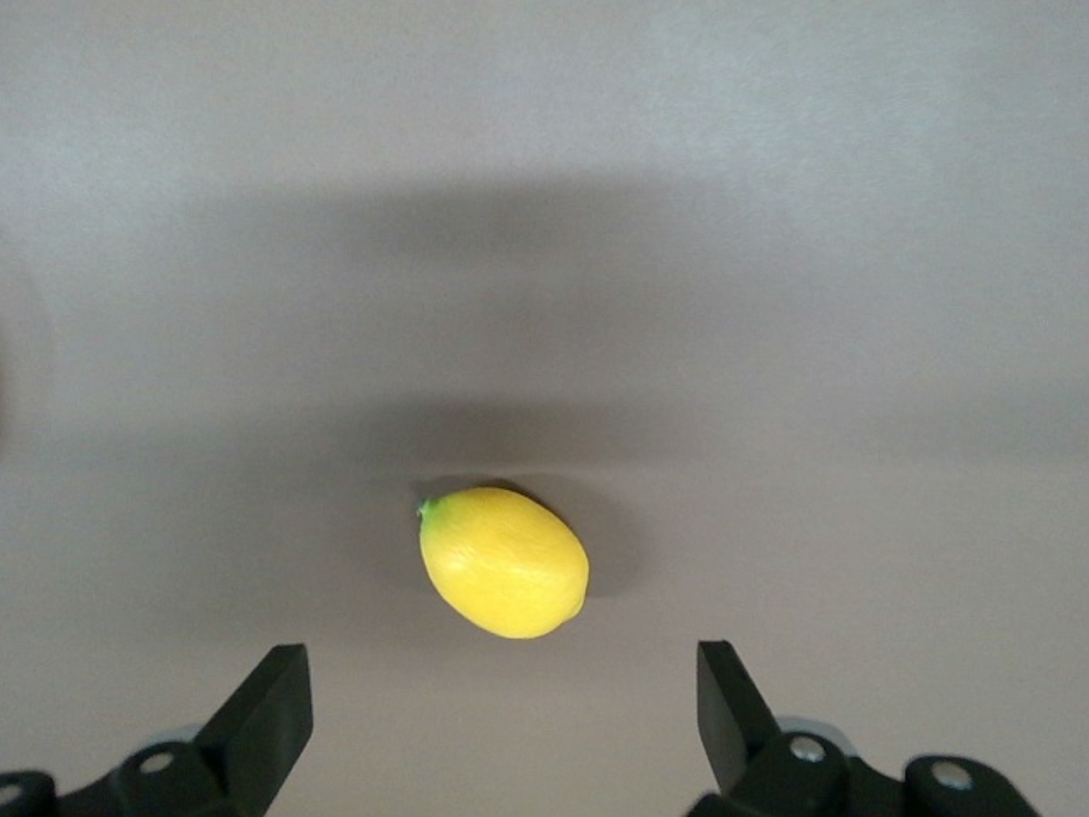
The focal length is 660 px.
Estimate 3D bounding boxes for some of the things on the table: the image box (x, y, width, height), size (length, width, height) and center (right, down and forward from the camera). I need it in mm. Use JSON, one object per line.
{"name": "yellow lemon", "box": [420, 487, 169, 151], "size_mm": [81, 51, 51], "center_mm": [-18, 64, 308]}

